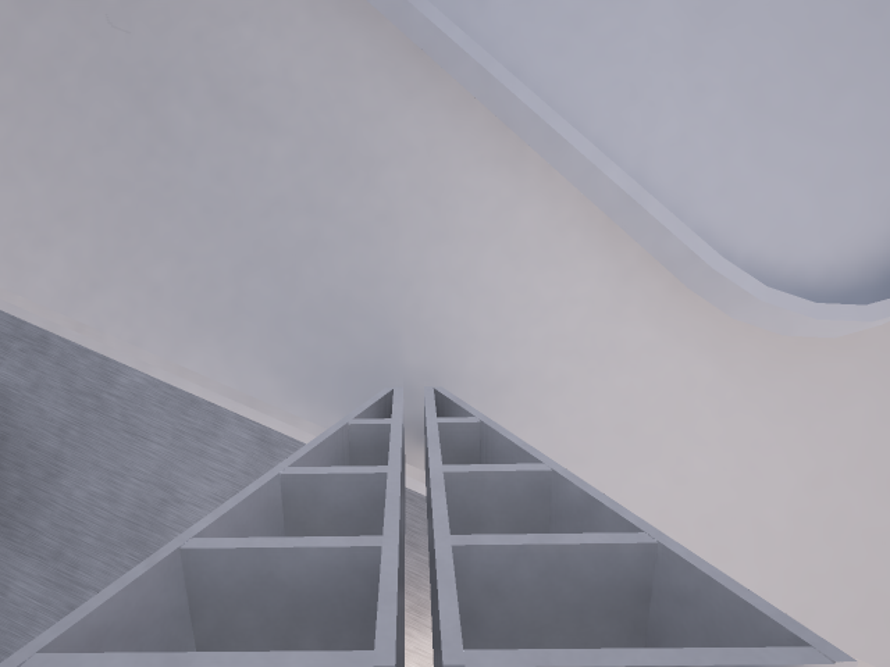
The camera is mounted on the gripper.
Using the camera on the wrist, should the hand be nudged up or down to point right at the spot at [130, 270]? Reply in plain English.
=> In my own camera frame, to point at the spot at [130, 270] I have to go up.
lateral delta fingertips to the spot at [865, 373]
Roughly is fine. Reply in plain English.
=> Compared with the fingertips, the spot at [865, 373] sits off to the side by 9 cm right.
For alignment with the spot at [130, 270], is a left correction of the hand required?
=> Yes
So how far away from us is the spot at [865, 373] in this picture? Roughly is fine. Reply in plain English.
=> The spot at [865, 373] sits 13 cm from the camera.
